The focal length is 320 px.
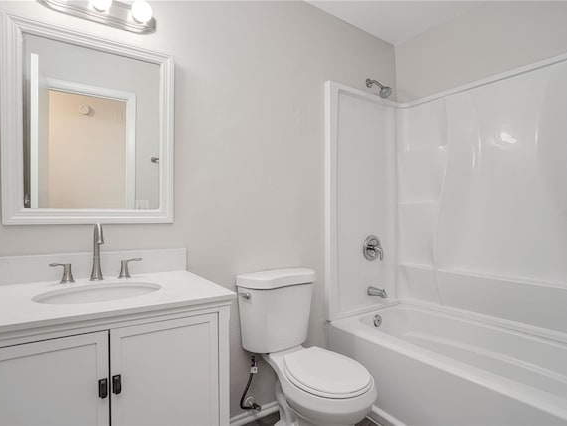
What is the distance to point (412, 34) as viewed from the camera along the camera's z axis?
2.44 meters

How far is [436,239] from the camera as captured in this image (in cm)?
223

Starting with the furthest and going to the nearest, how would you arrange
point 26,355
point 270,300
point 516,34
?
point 516,34 > point 270,300 > point 26,355

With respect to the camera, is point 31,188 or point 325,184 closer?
point 31,188

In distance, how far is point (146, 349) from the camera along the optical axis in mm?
1001

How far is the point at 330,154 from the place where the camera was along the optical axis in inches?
83.1

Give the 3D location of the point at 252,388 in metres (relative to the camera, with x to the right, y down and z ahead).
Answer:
(-0.18, 0.97, 1.78)

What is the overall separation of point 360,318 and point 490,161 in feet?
4.23

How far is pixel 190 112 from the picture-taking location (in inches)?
63.2

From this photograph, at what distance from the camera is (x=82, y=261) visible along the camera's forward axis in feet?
4.34

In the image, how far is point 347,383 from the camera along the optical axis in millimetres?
1330

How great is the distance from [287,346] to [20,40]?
5.88 feet

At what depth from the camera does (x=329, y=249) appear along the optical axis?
210cm

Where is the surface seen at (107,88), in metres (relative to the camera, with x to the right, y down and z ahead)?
(-0.79, -0.56, 1.43)

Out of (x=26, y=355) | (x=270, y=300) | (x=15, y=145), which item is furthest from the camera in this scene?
(x=270, y=300)

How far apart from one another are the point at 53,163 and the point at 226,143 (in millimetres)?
776

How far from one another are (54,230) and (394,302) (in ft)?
7.12

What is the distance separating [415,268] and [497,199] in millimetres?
707

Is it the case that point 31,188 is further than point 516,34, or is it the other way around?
point 516,34

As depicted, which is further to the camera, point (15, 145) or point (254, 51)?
point (254, 51)

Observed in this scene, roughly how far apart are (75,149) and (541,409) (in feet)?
6.76

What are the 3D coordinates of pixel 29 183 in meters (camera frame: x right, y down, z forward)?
(-1.01, -0.12, 1.26)

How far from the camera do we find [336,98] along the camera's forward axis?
2141 mm
